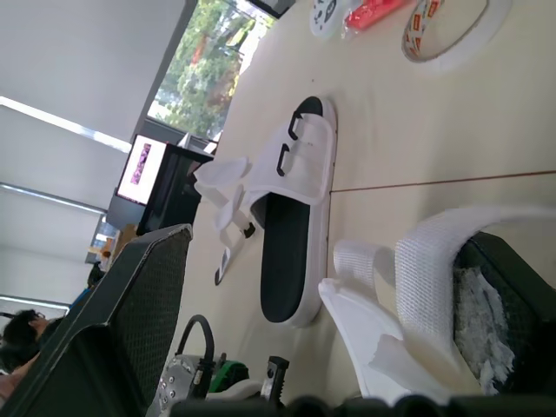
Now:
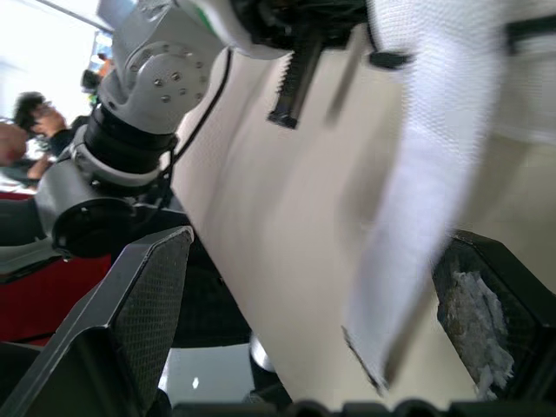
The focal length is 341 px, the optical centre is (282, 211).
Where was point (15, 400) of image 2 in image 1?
on the gripper
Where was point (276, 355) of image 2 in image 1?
out of view
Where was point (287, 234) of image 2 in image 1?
out of view
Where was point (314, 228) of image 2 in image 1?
out of view
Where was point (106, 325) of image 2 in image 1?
on the gripper
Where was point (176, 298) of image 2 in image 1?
on the gripper
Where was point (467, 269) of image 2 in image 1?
on the gripper
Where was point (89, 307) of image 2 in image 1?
on the gripper
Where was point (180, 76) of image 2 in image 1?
out of view
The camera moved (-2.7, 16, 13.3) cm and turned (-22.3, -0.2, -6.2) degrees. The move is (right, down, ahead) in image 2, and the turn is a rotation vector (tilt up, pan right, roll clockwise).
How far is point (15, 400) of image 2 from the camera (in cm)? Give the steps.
In image 1: it moves with the camera, so can't triangulate
Depth ≈ 5.0 cm
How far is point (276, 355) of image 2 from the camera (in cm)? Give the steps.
In image 1: out of view, so can't triangulate
Depth ≈ 17.3 cm
